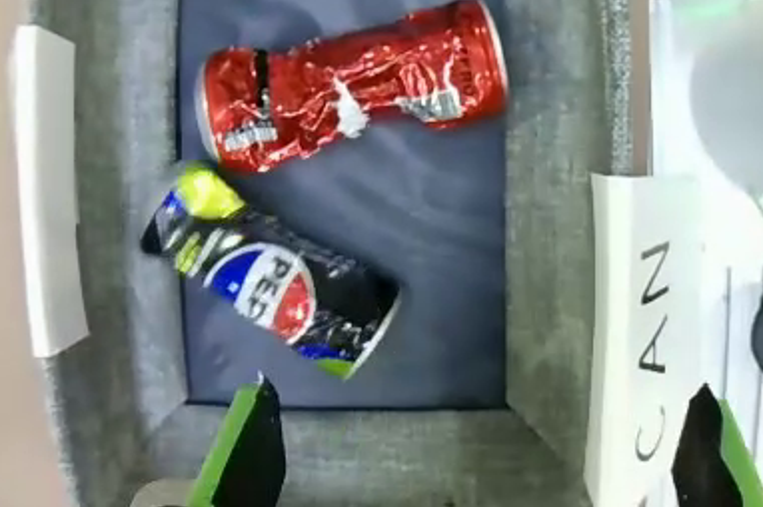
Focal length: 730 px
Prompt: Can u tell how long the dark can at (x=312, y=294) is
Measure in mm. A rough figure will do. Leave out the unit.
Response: 109

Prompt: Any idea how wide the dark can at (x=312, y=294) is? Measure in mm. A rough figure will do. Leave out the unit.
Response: 40

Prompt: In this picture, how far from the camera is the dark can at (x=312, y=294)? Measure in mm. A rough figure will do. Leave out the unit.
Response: 294

